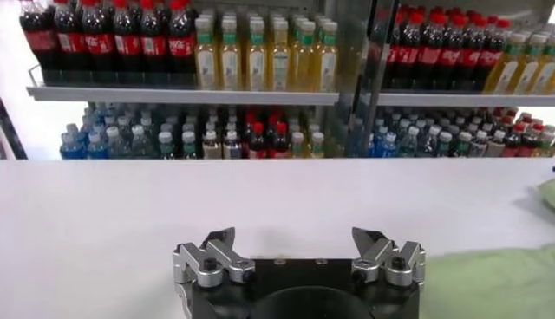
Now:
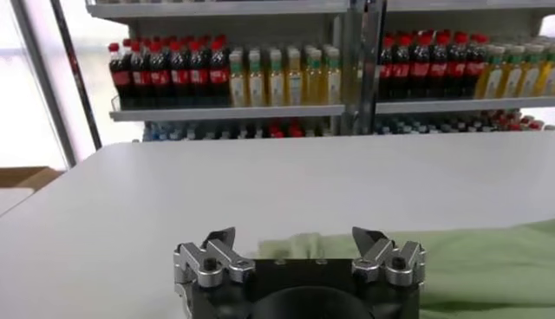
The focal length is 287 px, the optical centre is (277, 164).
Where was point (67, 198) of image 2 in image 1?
out of view
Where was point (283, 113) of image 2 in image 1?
[264, 99]
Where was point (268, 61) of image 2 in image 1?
[247, 32]
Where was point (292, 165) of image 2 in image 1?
[297, 223]
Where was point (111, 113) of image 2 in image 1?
[30, 89]
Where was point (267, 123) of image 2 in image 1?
[242, 108]
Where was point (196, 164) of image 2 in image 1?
[130, 218]
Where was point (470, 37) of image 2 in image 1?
[488, 20]
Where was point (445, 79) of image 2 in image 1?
[455, 68]
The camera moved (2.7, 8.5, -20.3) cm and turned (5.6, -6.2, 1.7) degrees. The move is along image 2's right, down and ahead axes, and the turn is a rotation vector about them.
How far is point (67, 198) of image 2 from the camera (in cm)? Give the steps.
Same point in image 1: out of view, so can't triangulate
Estimated depth ≈ 39.9 cm
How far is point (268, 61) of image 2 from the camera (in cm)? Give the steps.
Same point in image 1: (247, 32)
Lens distortion: small
With the camera's turn undone = (247, 32) rotated by (-5.6, 6.2, -1.7) degrees = (275, 66)
Parallax in x = 275 - 268 = 7 px, too small to triangulate
Estimated depth ≈ 107.8 cm
